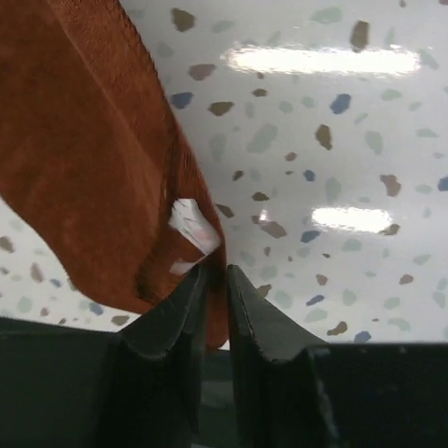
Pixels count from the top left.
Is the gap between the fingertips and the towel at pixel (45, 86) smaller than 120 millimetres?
No.
